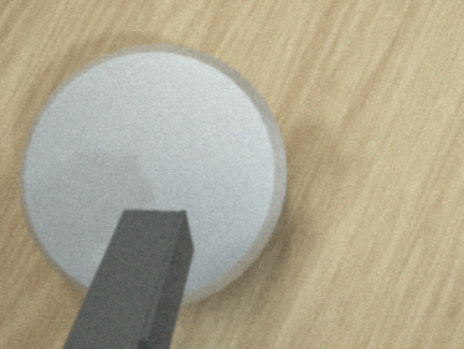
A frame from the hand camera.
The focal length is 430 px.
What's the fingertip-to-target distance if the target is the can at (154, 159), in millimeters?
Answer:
Around 65mm to the can at (154, 159).
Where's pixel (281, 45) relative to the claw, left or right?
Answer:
That's left.
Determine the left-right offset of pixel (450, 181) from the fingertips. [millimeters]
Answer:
50mm to the right.
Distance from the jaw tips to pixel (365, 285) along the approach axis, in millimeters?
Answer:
29mm along the approach axis.
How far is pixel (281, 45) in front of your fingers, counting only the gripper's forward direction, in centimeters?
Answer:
About 9.4cm, forward only.
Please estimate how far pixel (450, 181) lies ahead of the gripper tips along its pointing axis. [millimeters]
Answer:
Roughly 59mm.
